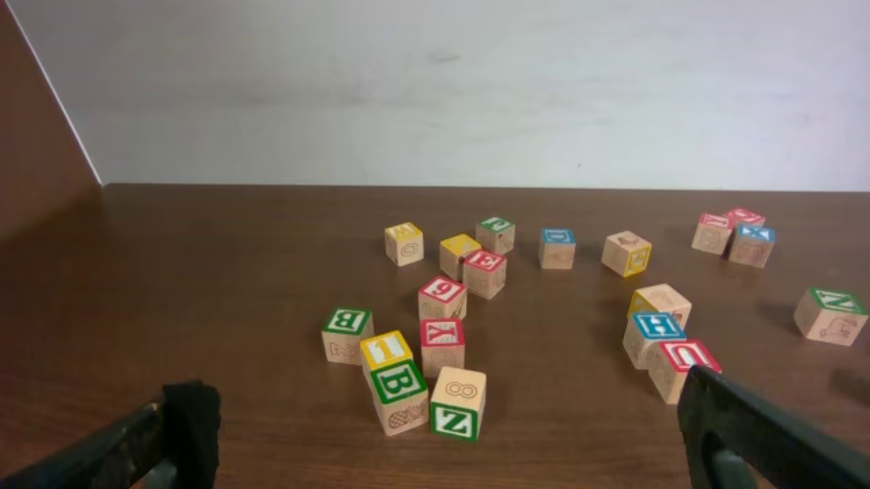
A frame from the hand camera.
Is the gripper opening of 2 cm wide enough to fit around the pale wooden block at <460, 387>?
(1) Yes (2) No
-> 2
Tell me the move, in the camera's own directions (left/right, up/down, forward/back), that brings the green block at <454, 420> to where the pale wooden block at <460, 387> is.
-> Right: 0.4 cm, up: 1.8 cm, forward: 0.5 cm
